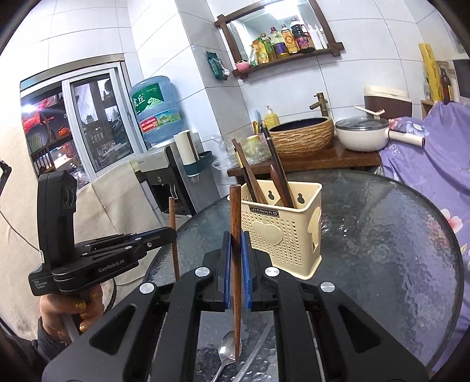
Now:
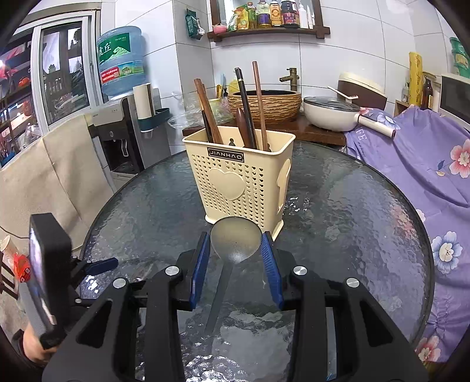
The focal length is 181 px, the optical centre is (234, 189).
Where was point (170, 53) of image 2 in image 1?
[202, 98]
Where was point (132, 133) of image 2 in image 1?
[179, 178]
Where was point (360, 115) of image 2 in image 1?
[389, 129]
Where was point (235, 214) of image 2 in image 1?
[277, 256]
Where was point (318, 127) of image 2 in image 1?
[354, 151]
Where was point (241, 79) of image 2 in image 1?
[269, 137]
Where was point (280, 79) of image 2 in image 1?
[311, 107]
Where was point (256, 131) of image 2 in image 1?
[288, 183]
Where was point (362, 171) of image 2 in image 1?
[397, 192]
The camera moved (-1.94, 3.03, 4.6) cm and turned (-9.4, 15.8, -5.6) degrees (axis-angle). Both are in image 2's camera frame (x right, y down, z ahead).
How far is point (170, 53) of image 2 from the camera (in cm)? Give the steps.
In image 1: (202, 98)
Lens distortion: too large to triangulate
Estimated depth: about 69.6 cm
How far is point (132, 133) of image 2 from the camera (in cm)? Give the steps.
In image 1: (179, 178)
Lens distortion: too large to triangulate
Estimated depth: about 74.7 cm
